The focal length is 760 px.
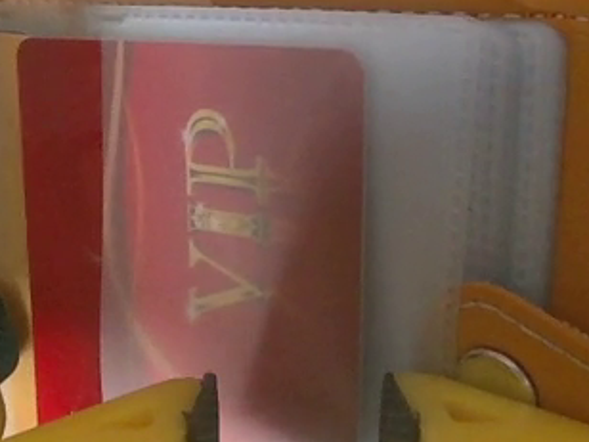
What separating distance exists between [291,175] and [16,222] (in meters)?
0.05

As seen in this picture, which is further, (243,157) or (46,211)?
(46,211)

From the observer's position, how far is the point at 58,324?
0.12 meters

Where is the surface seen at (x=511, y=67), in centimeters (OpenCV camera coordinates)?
(2.3, -1.6, 8.0)

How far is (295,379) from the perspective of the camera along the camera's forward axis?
9.9 centimetres

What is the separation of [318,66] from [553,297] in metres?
0.04

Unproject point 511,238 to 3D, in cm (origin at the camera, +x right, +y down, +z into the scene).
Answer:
(2.4, 0.2, 8.3)

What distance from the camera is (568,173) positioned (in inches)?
3.19

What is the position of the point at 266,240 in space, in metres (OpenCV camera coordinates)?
(-0.003, 0.002, 0.095)

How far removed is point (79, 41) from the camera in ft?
0.34

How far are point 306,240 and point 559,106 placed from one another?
0.03 meters

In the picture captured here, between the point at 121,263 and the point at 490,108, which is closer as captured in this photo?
the point at 490,108

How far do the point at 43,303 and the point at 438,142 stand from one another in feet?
0.23

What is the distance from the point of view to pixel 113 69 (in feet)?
0.33

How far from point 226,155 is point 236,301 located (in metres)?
0.02

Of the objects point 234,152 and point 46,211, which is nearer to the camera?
point 234,152

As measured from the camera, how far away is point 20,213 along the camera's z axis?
0.389 ft

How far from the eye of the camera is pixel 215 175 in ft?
0.31

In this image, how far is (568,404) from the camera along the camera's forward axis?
0.08 m

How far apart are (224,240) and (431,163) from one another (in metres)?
0.03

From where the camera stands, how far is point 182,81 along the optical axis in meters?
0.09
